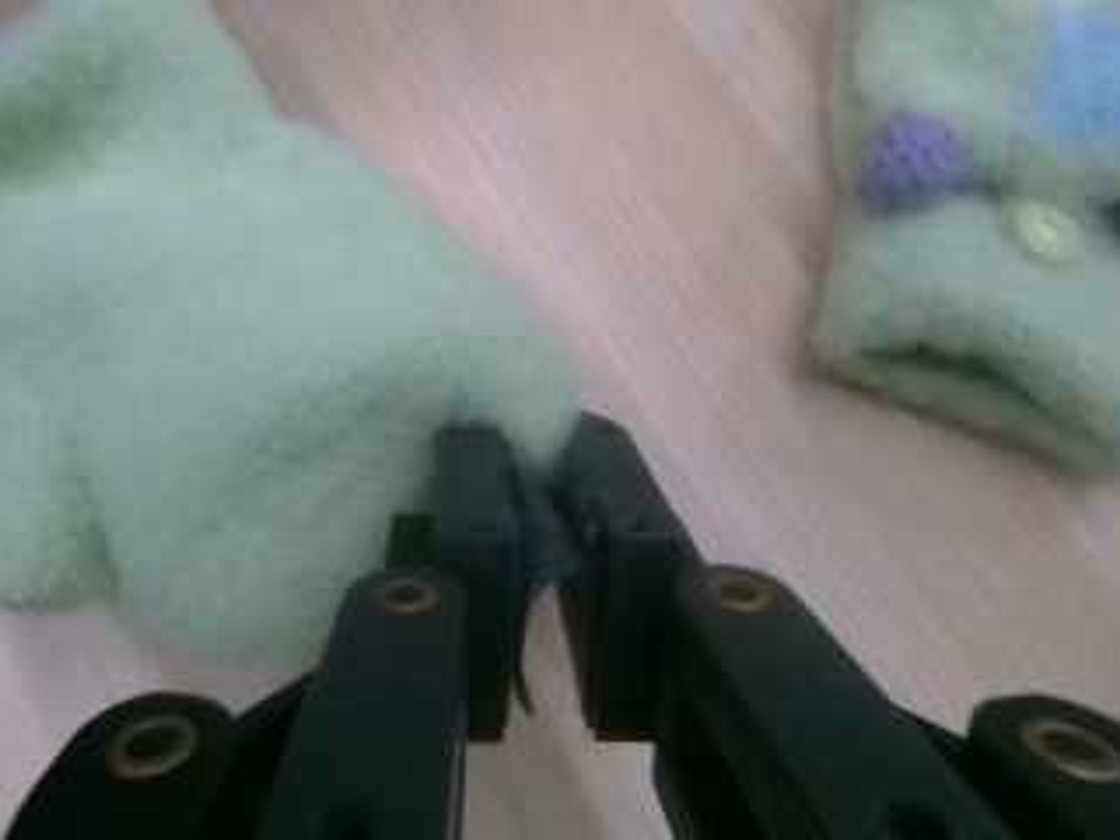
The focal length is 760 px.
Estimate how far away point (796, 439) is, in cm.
12.8
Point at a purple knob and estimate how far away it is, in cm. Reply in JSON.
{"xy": [911, 169], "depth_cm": 12.1}
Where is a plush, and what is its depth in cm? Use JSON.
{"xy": [236, 327], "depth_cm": 10.4}
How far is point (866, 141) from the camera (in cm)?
12.8
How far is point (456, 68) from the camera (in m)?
0.15
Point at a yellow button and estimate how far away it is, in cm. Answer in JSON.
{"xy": [1051, 236], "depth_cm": 12.0}
